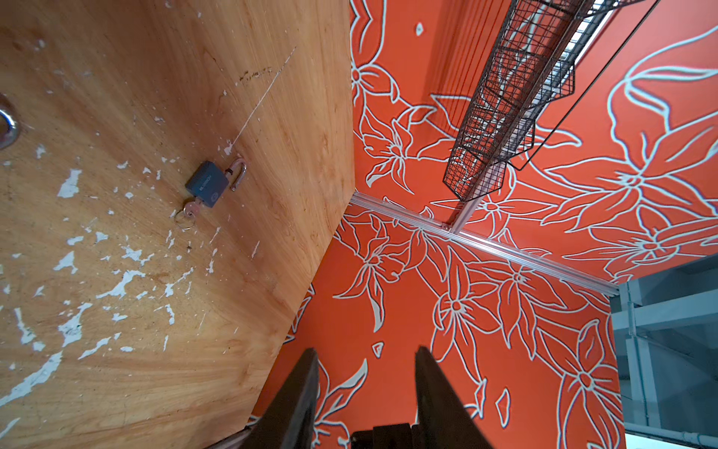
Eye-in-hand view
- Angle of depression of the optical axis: 11°
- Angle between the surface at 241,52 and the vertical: 90°
